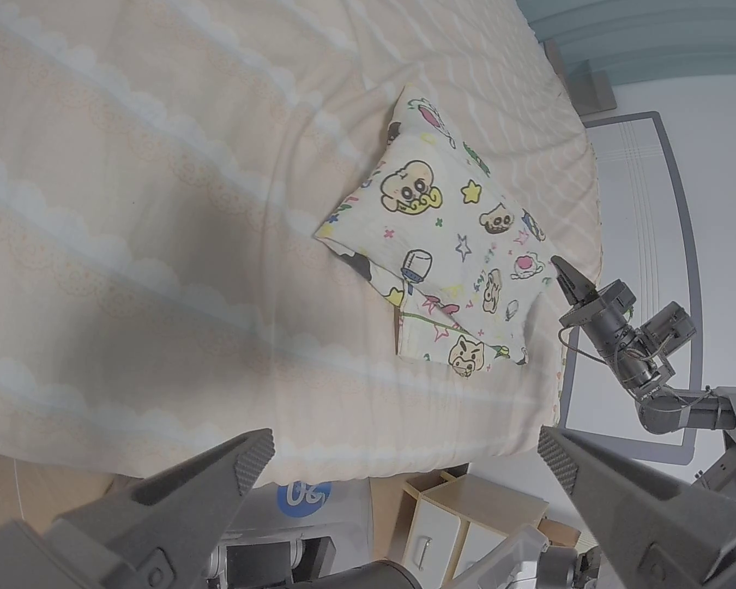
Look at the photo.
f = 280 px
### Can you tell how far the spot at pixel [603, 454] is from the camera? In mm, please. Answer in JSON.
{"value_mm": 54}

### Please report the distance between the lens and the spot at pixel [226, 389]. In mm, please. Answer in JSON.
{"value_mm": 157}

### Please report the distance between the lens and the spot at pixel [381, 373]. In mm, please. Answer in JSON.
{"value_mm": 240}

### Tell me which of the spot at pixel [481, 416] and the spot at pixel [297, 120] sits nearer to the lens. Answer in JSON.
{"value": "spot at pixel [297, 120]"}

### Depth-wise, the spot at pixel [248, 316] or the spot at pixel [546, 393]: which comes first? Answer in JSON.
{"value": "spot at pixel [248, 316]"}

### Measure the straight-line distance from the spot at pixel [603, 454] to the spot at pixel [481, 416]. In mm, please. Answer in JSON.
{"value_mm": 361}

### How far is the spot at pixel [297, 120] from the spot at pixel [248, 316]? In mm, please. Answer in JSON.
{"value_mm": 138}

